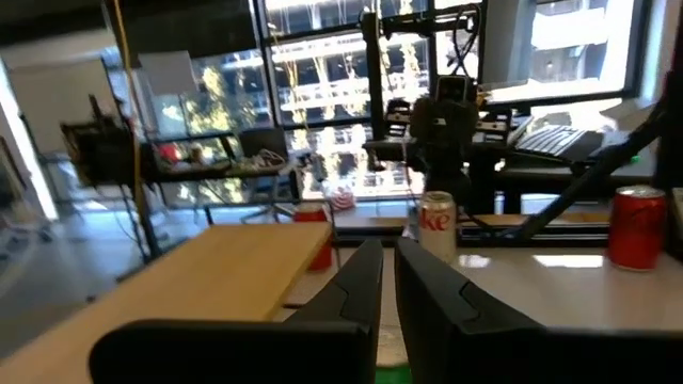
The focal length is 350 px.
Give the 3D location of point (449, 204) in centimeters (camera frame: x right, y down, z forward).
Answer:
(18.6, 1.6, 61.0)

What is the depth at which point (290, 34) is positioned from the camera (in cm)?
307.2

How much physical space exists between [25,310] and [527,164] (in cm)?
310.7

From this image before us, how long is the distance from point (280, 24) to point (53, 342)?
10.628 ft

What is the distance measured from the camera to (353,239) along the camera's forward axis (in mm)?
754

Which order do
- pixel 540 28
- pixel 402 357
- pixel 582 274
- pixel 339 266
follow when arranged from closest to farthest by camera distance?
pixel 402 357 → pixel 582 274 → pixel 339 266 → pixel 540 28

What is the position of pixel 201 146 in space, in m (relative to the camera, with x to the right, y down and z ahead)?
(-1.245, -0.424, 2.992)

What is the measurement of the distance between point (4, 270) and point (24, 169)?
115.6 centimetres

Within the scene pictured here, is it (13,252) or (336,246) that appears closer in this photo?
(336,246)

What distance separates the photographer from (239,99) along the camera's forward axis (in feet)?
10.792

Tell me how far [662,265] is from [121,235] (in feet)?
13.280

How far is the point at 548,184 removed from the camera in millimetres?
909

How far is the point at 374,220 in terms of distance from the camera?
85.8 centimetres

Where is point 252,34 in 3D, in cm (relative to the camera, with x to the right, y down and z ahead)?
(-83.4, -145.7, 311.2)

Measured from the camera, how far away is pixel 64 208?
3761 mm

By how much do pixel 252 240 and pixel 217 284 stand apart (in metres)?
0.106

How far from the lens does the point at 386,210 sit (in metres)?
3.159

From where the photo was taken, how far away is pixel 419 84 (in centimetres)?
287.3

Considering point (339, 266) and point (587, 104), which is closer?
point (339, 266)

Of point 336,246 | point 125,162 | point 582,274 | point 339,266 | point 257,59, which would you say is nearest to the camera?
point 582,274

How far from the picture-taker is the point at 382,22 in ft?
3.576

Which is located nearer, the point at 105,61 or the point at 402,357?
the point at 402,357

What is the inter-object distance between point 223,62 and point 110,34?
1.064 meters
